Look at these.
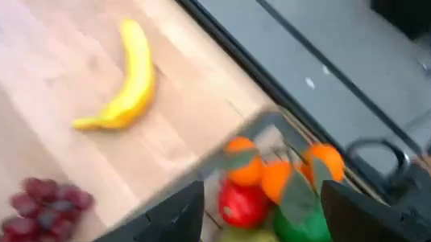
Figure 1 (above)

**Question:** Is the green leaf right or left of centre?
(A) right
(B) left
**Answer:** A

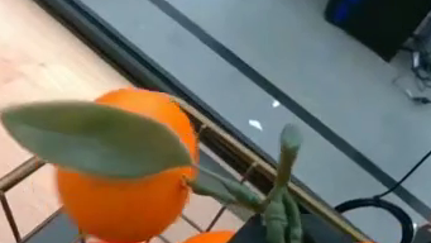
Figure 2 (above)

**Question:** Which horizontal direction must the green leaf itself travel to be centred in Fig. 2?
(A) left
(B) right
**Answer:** B

